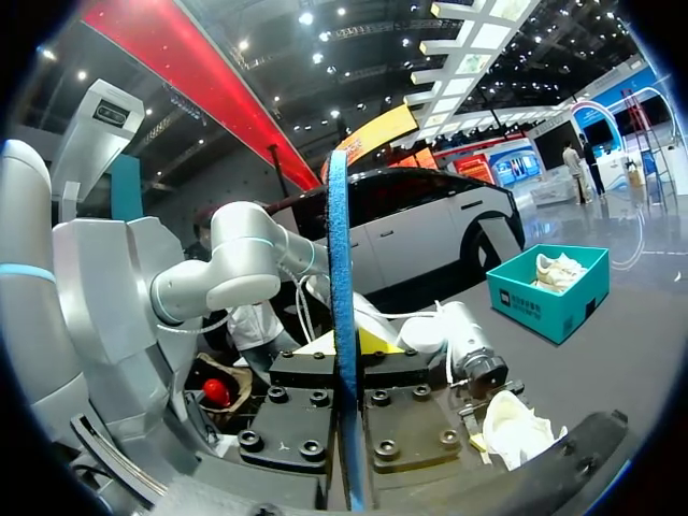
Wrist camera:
> Now determine: the surface at [399, 102] or the surface at [456, 194], which is farther from the camera?
surface at [399, 102]
> How much deeper does the surface at [360, 72] sit in the image than the surface at [258, 263] (cm)? Leave out the unit.
461
> If you measured from the camera, how much farther would the surface at [456, 114] be than the surface at [218, 372] (cm)? Leave out the unit.
501
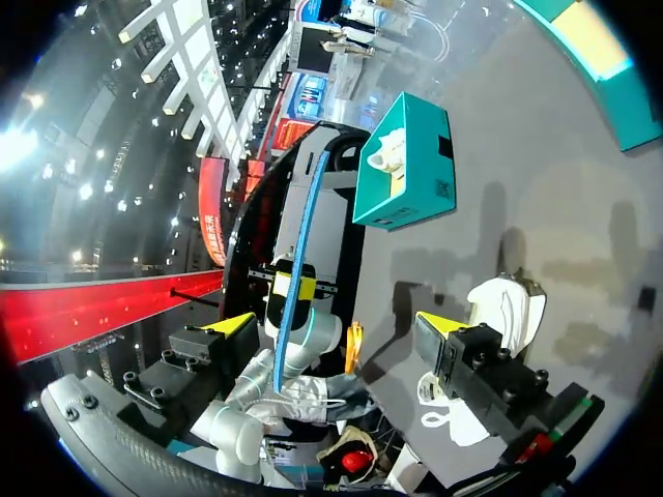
> Now determine: the insole at [390, 152] or the shoe at [502, 304], which is farther from the camera?
insole
> How much deeper does the surface at [149, 235] sit in the image than the surface at [485, 157] (cm)? Leave out the unit.
432
> If you measured from the camera, how much farther would the surface at [299, 156] be than the surface at [274, 304] (cm)? Leave out the unit.
240
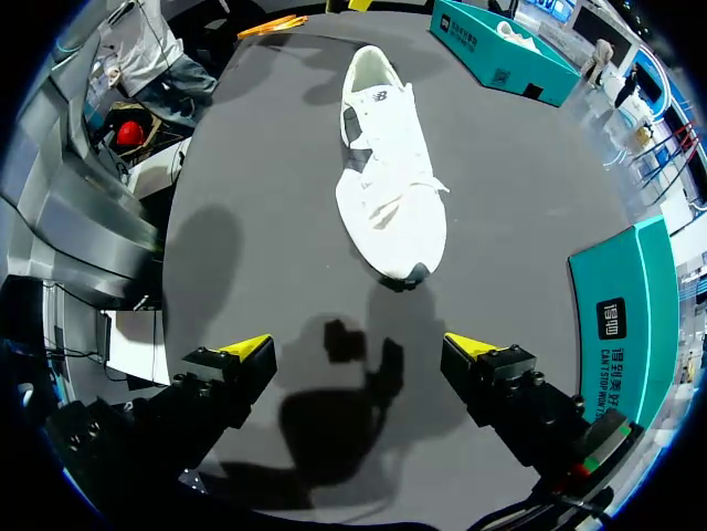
> Now determine: the surface at [255, 434] or the surface at [440, 92], which is farther from the camera?
surface at [440, 92]
> How much deeper does the surface at [275, 138] sit in the image than the surface at [541, 328] (cm)? Leave out the unit.
9
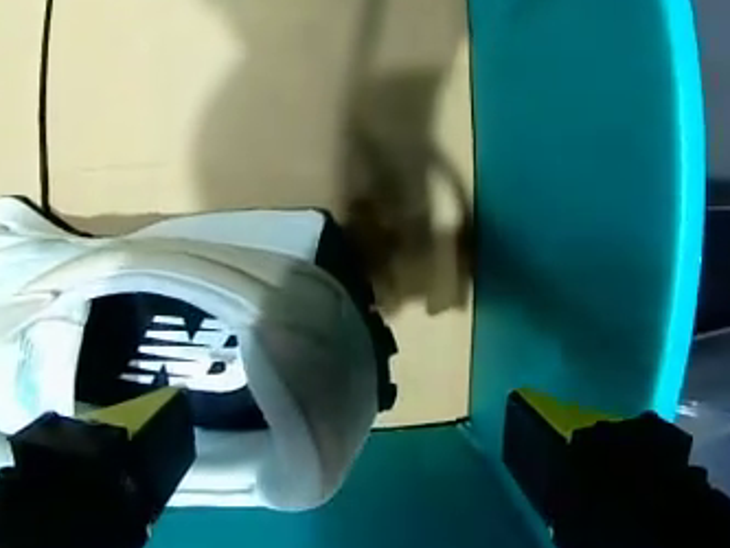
> Now determine: the surface at [461, 55] or the shoe at [38, 299], which is farther from the camera?
surface at [461, 55]
> How much deeper does the surface at [511, 382] sit in the image than the shoebox at [573, 143] (cm)? Leave out the unit.
5
